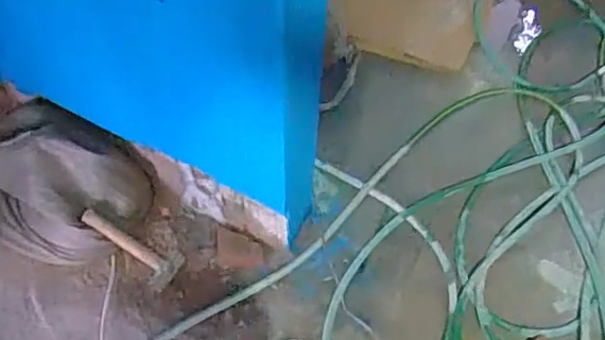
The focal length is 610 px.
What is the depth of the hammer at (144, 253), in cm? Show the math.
Edge pixels: (87, 209), (166, 286)
True size parallel to the image plane ≈ 26.5 cm
Apparent size = √((166 − 87)² + (286 − 209)²) = 110 px
Depth = focal length × true size / apparent size = 610 × 26.5 / 110 = 147.0 cm
